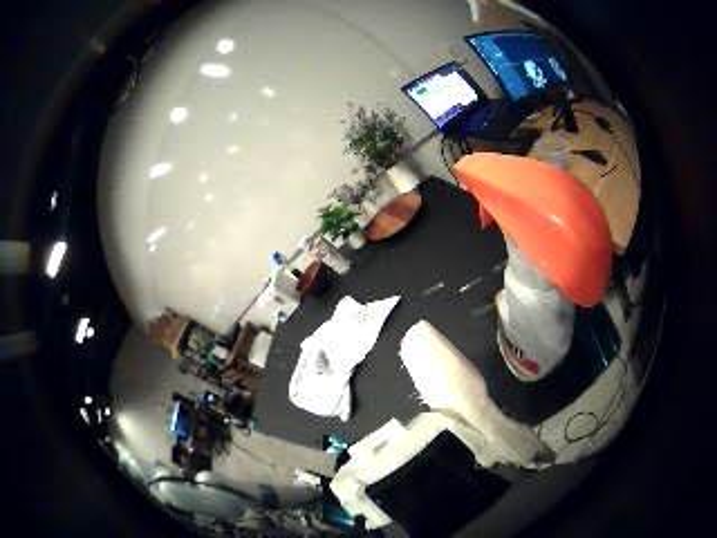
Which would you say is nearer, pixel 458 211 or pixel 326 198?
pixel 458 211

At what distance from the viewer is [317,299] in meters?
0.767

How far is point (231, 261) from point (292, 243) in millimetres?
535

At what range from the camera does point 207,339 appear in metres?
1.238

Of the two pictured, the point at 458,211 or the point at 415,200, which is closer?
the point at 458,211

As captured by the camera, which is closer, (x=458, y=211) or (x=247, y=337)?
(x=458, y=211)

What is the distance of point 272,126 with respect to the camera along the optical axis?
0.599 meters

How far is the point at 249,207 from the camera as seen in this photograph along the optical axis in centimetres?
84.7

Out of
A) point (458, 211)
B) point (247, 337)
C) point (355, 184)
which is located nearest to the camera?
point (458, 211)

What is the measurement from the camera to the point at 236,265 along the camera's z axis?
3.607ft

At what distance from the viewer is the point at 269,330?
163.7 cm

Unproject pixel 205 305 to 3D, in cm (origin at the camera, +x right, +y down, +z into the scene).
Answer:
(-162.7, 42.7, 140.9)

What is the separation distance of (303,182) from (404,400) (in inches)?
36.52

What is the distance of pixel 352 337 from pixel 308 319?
0.354m

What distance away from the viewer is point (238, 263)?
3.574 feet

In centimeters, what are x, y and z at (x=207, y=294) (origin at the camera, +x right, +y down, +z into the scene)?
(-144.6, 27.6, 129.6)

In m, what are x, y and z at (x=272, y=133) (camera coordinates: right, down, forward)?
(-0.399, -0.635, 0.620)

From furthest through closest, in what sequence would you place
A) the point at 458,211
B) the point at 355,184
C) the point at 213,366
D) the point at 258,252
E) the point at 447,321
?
the point at 213,366, the point at 258,252, the point at 355,184, the point at 458,211, the point at 447,321

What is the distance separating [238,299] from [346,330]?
1369 millimetres

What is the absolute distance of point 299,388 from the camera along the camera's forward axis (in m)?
0.434

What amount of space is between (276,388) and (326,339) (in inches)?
15.21

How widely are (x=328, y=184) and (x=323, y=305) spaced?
0.587m

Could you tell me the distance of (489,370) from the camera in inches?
7.44
